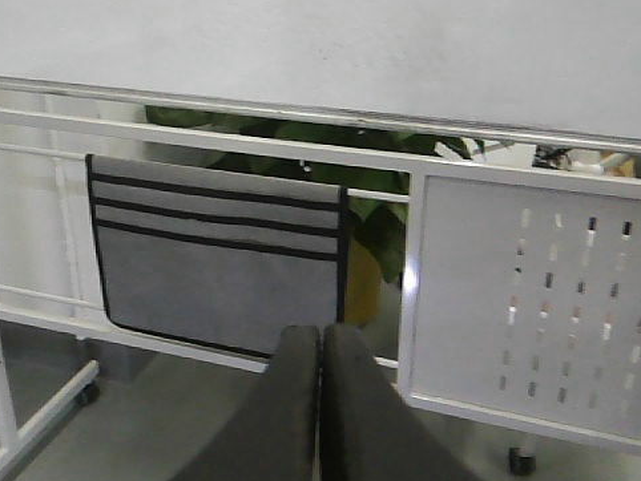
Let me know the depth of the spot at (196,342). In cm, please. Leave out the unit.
105.6
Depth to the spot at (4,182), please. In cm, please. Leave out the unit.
149.3
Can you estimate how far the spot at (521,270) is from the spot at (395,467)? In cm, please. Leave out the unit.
82.2
